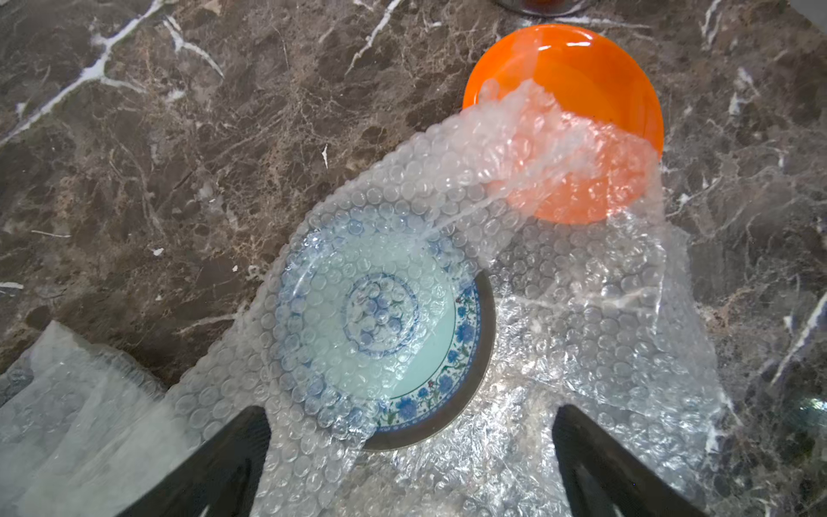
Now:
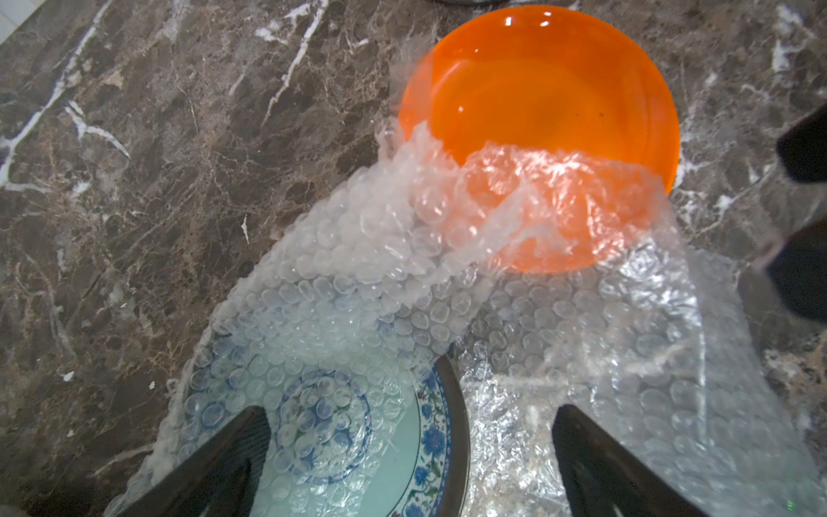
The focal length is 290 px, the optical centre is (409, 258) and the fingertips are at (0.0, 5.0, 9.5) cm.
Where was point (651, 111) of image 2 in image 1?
[647, 123]
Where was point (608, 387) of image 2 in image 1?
[593, 311]
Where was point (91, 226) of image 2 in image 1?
[185, 129]
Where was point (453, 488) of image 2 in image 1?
[479, 364]
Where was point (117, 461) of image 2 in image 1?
[201, 324]
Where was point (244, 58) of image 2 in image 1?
[334, 14]
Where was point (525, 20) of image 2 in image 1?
[570, 35]
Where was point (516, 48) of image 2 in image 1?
[560, 55]
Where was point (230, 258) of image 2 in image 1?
[310, 177]
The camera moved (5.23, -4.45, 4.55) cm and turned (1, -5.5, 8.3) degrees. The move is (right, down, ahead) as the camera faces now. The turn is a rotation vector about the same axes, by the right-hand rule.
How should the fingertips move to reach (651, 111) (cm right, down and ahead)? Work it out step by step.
Match in image 1: (647, 123)
Lens distortion: small, but non-square pixels can throw off triangulation
Depth by eye ~ 15.8 cm
Right of the camera ~ 13.2 cm
Down from the camera ~ -7.5 cm
From the fingertips = (right, down, depth) - fingertips = (13.2, -7.5, 15.8) - (0.0, 5.0, 9.5) = (13.2, -12.5, 6.3) cm
Between the fingers? no
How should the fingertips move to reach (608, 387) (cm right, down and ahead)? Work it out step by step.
Match in image 1: (593, 311)
Lens distortion: small
With the camera's turn undone = (593, 311) rotated by (-1, 5.5, -8.3) degrees = (642, 289)
Disparity in y = 289 - 387 = -98 px
Pixels from centre = 289 - 258 = 31 px
Depth = (focal length * move down - pixels from centre * move ahead) / disparity = (290 * (-4.45) - 31 * 4.55) / (-98) = (-1290.5 - 141.05) / (-98) = -1431.55 / (-98) = 14.6 cm
Right of the camera ~ 10.0 cm
Down from the camera ~ 6.1 cm
From the fingertips = (right, down, depth) - fingertips = (10.0, 6.1, 14.6) - (0.0, 5.0, 9.5) = (10.0, 1.1, 5.1) cm
Between the fingers? no
